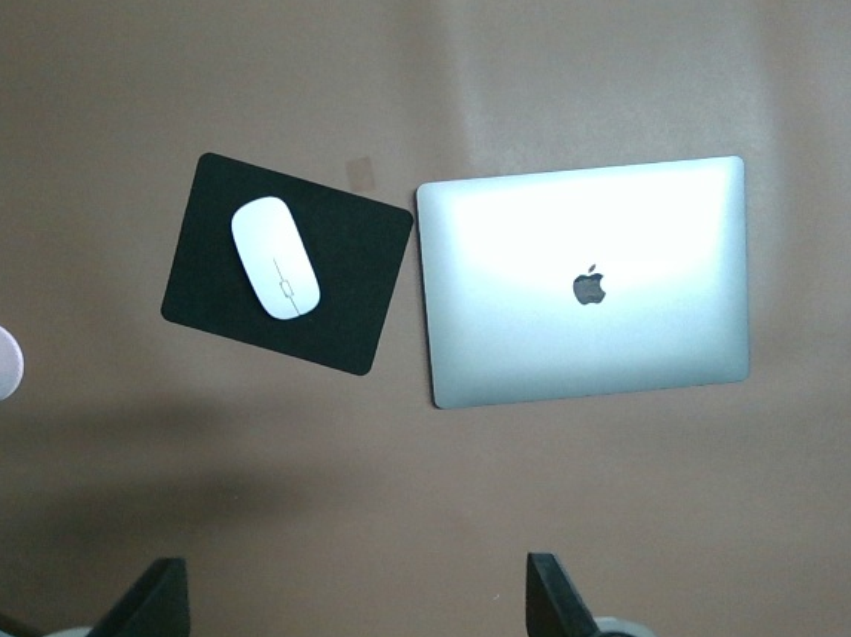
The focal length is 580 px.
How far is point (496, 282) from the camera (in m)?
0.535
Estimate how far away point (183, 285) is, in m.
0.538
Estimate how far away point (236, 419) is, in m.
0.553
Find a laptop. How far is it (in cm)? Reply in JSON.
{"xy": [588, 281], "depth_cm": 53.6}
